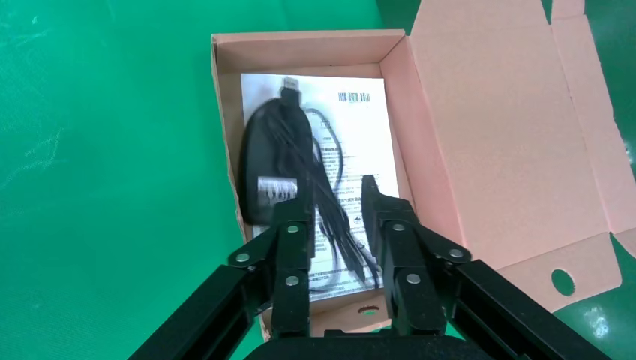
the mouse at (x=274, y=168) distance from pixel (x=366, y=319) (mm): 145
d(pixel (x=29, y=208), the box at (x=487, y=136)) (mm): 377
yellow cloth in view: no
